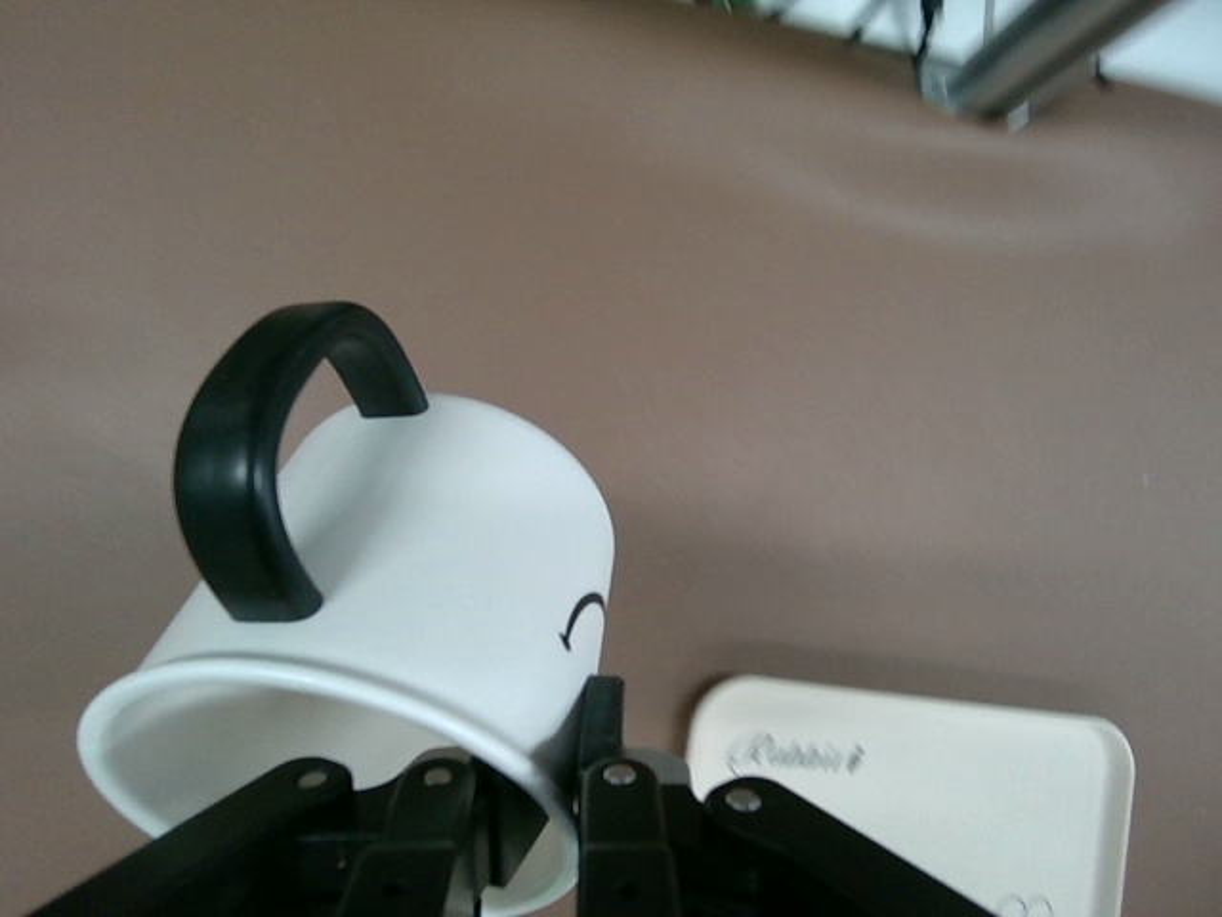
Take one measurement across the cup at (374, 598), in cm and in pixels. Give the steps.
True span ≈ 7.9 cm
Edges: (193, 555), (598, 651)
Span in pixels = √((598 − 193)² + (651 − 555)²) = 416 px
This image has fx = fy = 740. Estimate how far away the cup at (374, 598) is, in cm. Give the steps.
Depth = focal length × true span ÷ span in pixels = 740 × 7.9 ÷ 416 = 14.1 cm
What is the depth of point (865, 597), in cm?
46.4
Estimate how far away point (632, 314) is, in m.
0.443
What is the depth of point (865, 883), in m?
0.093
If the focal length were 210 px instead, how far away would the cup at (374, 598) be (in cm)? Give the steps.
Depth = focal length × true span ÷ span in pixels = 210 × 7.9 ÷ 416 = 4.0 cm
